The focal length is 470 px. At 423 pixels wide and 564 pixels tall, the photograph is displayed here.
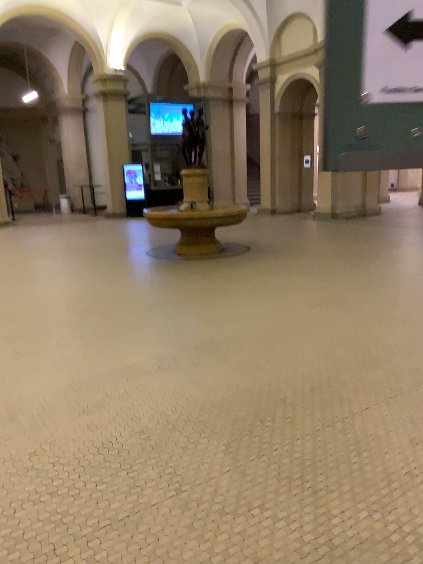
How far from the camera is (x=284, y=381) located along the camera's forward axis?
10.6 ft

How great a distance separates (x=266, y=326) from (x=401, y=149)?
3.80 metres

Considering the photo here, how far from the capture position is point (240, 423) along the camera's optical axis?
270 centimetres

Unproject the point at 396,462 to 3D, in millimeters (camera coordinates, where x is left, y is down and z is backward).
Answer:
(-905, 909, -2281)

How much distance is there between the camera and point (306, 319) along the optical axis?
177 inches

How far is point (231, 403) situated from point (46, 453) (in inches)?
43.7

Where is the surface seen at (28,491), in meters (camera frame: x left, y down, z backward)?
(0.84, 1.00, -2.17)

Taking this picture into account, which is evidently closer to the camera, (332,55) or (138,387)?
(332,55)

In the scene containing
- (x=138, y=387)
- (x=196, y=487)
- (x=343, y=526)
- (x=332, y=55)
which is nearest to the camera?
(x=332, y=55)

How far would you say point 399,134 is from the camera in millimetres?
602

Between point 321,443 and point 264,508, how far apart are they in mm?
592

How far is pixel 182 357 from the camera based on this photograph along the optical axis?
12.2 feet

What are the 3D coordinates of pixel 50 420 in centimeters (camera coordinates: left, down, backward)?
(95, 86, -280)

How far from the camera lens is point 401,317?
445 centimetres

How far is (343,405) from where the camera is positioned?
2.85m

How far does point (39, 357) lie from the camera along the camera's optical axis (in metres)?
3.78

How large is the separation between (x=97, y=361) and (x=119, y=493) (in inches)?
64.4

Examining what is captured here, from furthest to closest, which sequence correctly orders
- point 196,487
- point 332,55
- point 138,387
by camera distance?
point 138,387 > point 196,487 > point 332,55

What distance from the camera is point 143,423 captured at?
273cm

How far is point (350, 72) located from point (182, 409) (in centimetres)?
254

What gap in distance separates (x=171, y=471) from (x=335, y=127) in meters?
2.03

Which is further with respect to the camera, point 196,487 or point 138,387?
point 138,387
